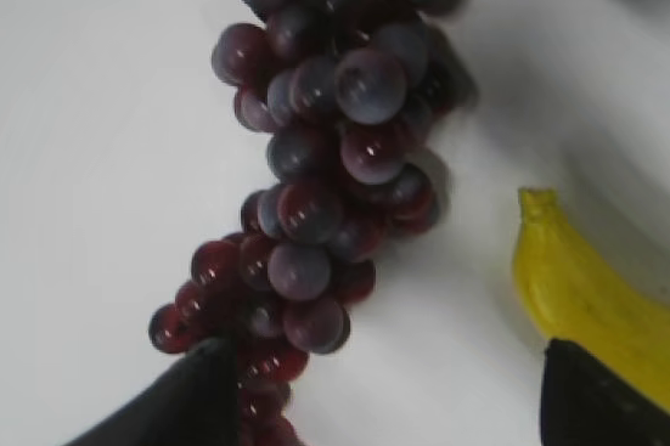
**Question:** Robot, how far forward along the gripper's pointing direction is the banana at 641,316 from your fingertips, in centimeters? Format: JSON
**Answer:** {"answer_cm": 7.3}

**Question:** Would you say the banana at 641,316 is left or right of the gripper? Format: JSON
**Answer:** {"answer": "right"}

